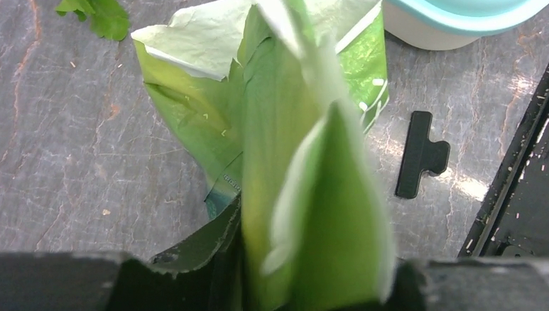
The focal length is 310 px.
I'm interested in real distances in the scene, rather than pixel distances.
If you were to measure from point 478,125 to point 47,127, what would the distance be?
0.53 metres

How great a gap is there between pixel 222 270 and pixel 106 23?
0.44 m

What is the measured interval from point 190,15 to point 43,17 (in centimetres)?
40.2

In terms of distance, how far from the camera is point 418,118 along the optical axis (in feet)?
1.14

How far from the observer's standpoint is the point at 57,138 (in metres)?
0.39

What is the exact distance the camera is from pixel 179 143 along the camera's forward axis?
1.228ft

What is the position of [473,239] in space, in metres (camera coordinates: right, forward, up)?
(0.218, 0.328, -0.092)

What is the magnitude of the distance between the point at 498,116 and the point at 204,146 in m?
0.35

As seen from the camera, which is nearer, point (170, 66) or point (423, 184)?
point (170, 66)

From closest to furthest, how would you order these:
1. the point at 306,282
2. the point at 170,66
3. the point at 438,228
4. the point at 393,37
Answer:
the point at 306,282, the point at 170,66, the point at 438,228, the point at 393,37

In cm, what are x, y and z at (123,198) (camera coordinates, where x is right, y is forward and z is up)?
(-18.1, 36.9, -5.2)

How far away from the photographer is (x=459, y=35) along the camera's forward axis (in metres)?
0.28

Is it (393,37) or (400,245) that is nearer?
(400,245)

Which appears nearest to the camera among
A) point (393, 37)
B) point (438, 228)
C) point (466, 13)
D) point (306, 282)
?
point (306, 282)

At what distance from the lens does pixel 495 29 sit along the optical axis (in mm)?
267

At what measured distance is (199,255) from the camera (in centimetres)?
7.6

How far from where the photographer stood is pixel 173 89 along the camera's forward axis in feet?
0.49

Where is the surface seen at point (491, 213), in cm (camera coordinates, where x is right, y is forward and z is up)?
(24.0, 33.1, -6.4)

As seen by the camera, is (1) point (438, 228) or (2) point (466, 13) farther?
(1) point (438, 228)

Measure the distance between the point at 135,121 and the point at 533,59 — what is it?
1.583 feet

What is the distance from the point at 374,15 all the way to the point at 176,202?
0.988 ft

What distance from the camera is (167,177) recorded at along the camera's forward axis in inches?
14.50

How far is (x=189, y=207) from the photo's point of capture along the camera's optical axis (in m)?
0.36
